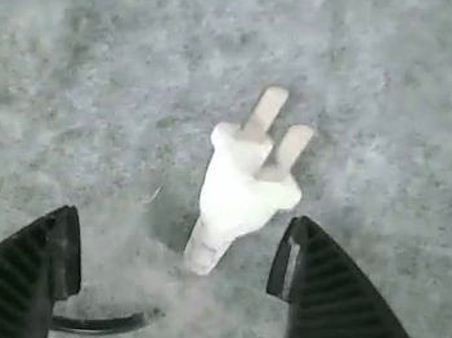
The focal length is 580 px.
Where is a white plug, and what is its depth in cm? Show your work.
Location: (245, 184)
Edge pixels: (207, 173), (300, 194)
Span in the image = sqrt((300 - 207)**2 + (194 - 173)**2) = 95 px
Physical span ~ 2.3 cm
Distance from the camera = focal length * physical span / span in the image = 580 * 2.3 / 95 = 14.0 cm
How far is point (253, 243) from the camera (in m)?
0.156
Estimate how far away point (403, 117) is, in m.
0.131
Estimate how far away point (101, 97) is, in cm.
14.4
